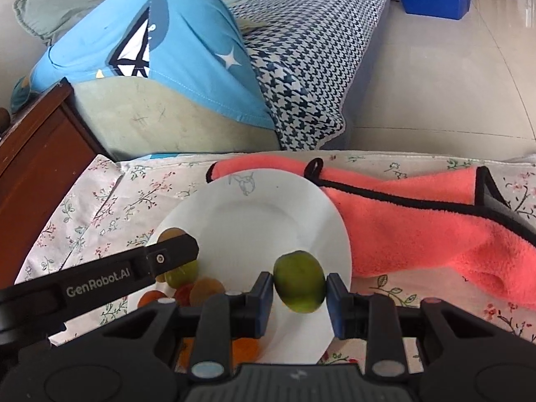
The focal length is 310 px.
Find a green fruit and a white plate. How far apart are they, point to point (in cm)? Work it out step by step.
Green fruit: at (298, 275), depth ≈ 13.4 cm
White plate: at (250, 217), depth ≈ 26.3 cm
Offset in the image plane ≈ 4.6 cm
Depth offset = 26.3 - 13.4 = 12.9 cm
Total distance = √(offset in the image plane² + depth offset²) = √(4.6² + 12.9²) = 13.7 cm
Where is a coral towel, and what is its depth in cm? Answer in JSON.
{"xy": [454, 219], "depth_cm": 16.8}
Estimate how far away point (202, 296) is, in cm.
20.8
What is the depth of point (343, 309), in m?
0.098
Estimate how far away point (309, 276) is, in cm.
13.4
